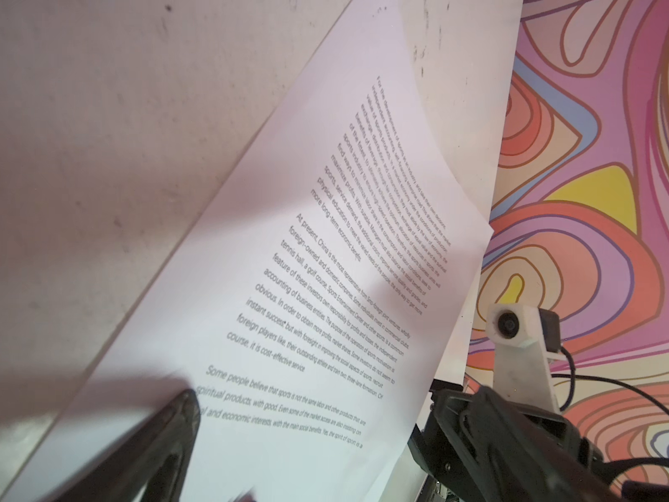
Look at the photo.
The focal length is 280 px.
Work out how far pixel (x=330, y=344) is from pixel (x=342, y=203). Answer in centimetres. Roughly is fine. About 7 centimetres.
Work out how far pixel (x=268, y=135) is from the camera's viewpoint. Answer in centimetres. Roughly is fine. Pixel (x=268, y=135) sits about 10 centimetres away.
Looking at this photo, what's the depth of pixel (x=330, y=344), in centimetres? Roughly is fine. About 15 centimetres from the camera.
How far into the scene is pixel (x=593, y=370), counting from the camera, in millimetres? The camera is 476 millimetres from pixel (x=593, y=370).
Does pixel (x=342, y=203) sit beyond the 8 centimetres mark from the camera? Yes
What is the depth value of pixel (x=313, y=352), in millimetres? About 144 millimetres from the camera.
